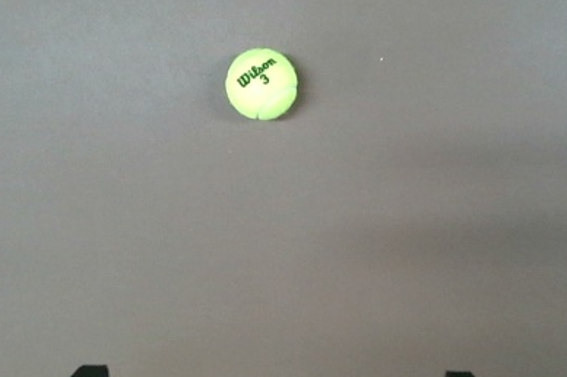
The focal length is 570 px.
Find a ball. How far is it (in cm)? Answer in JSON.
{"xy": [260, 84], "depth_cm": 52.5}
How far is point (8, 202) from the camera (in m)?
0.61
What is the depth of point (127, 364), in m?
0.64
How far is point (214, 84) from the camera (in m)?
0.59
